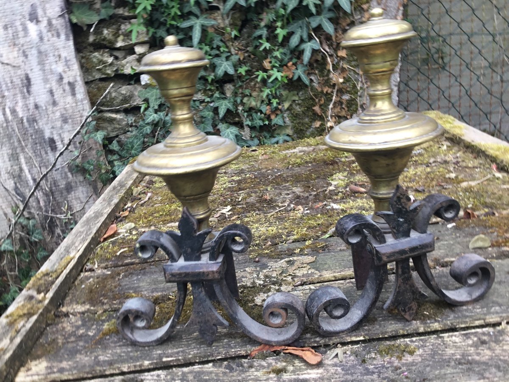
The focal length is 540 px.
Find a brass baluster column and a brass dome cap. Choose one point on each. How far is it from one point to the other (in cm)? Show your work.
Brass baluster column: pixel (184, 141), depth ≈ 74.9 cm
Brass dome cap: pixel (377, 31), depth ≈ 69.7 cm
Gap across the image ≈ 28.9 cm
Depth gap = 74.9 - 69.7 = 5.2 cm
Total distance = sqrt(gap across the image^2 + depth gap^2) = sqrt(28.9^2 + 5.2^2) = 29.4 cm
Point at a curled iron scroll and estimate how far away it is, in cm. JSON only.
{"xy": [334, 295], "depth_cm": 73.4}
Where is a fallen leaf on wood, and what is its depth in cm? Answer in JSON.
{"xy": [291, 349], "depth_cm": 74.5}
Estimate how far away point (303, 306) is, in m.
0.75
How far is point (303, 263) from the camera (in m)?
0.96
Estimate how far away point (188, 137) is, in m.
0.75
